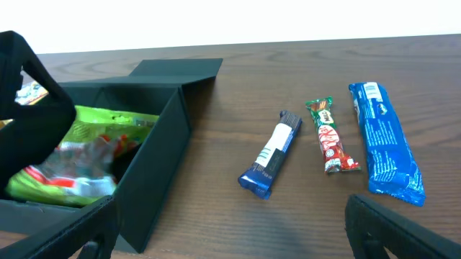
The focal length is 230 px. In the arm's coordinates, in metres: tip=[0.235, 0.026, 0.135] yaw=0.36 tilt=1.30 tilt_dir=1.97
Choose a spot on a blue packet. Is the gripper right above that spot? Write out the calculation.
Blue packet: at (394, 173)
Going straight down, the gripper lands: below the image
Error right in the image ≈ 0.152 m
Error up in the image ≈ 0.099 m
Image right, in the arm's axes = (cos(yaw), sin(yaw)) = (cos(0.36), sin(0.36)) = (0.936, 0.352)
Image up, in the arm's axes = (-sin(yaw), cos(yaw)) = (-0.352, 0.936)
Move = error right × image right + error up × image up = 0.152 × (0.936, 0.352) + 0.099 × (-0.352, 0.936) = (0.107, 0.146) m
New position = tip + move = (0.235, 0.026) + (0.107, 0.146) = (0.342, 0.172) m
Distance to move = √(0.107² + 0.146²) = 0.181 m
Lined up (within 0.02 m)? 0.181 ≥ 0.02, so no
